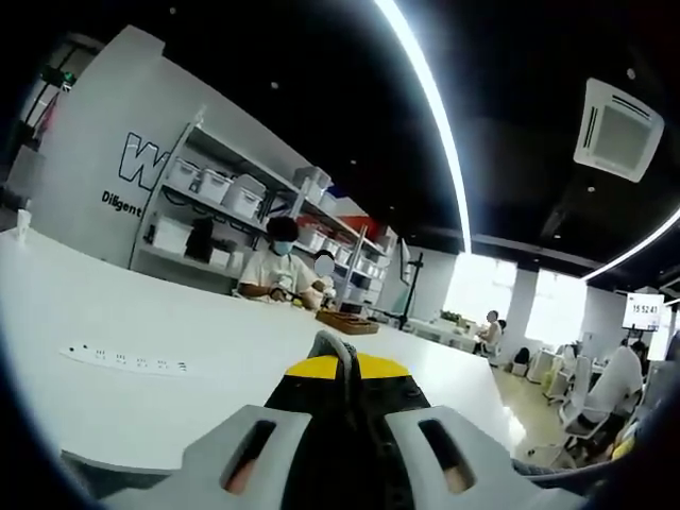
Seen from the camera, the spot at pixel [163, 201] lies at a depth of 1.71m.
Measured from the camera, the farther of the spot at pixel [184, 288] and the spot at pixel [176, 235] is the spot at pixel [176, 235].
Depth comparison of the spot at pixel [233, 163] and the spot at pixel [449, 84]: the farther is the spot at pixel [233, 163].
Looking through the camera, the spot at pixel [460, 372] is about 0.84m away.
In this image, the depth of the spot at pixel [193, 250] is roughly 1.88m.
A straight line from the spot at pixel [193, 250] to the spot at pixel [163, 201] would be 0.65m long.
